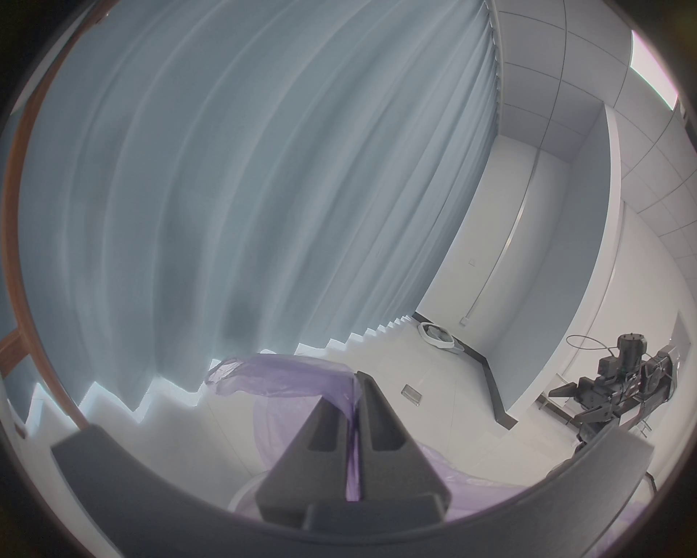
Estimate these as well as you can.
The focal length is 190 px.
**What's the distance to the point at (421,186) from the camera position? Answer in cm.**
79.1 cm

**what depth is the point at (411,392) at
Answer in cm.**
89.6 cm

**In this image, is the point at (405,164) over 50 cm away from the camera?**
yes

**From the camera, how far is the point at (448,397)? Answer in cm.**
95.6 cm

